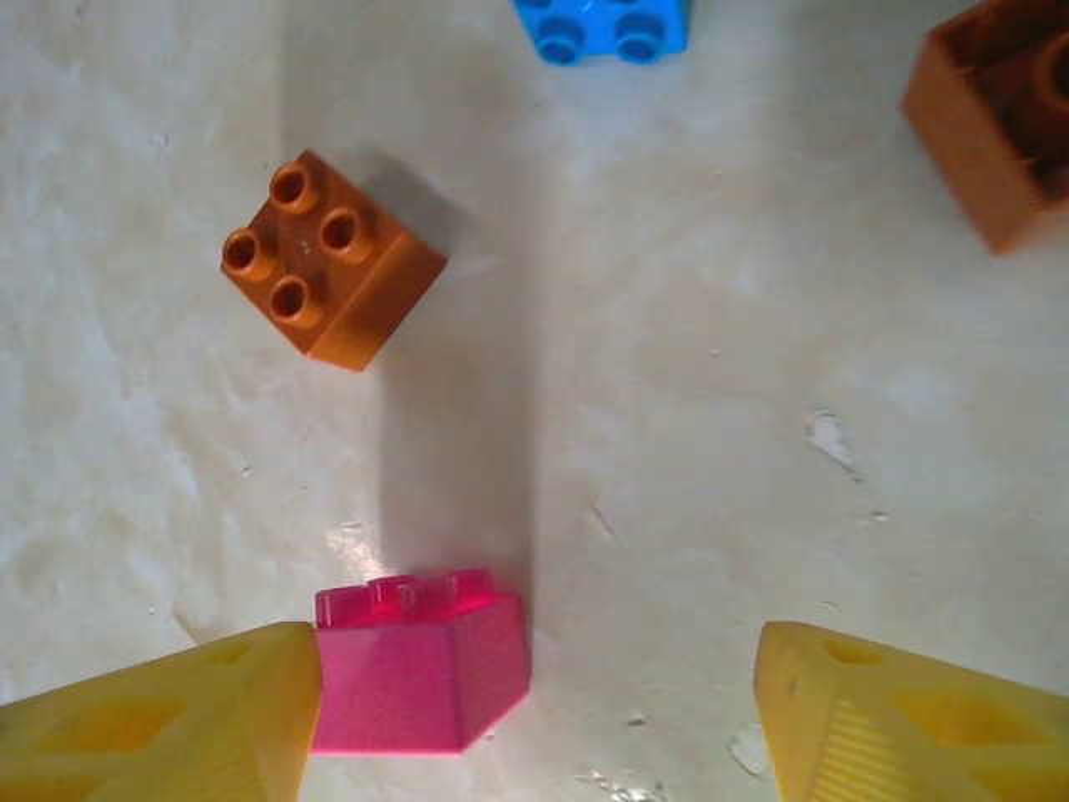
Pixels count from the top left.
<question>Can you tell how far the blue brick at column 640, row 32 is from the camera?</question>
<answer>12.1 centimetres</answer>
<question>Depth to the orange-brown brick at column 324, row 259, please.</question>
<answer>12.8 centimetres</answer>
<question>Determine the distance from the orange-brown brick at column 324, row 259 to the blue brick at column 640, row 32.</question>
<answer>7.3 centimetres</answer>
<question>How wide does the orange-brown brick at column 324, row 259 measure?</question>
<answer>3.6 centimetres</answer>
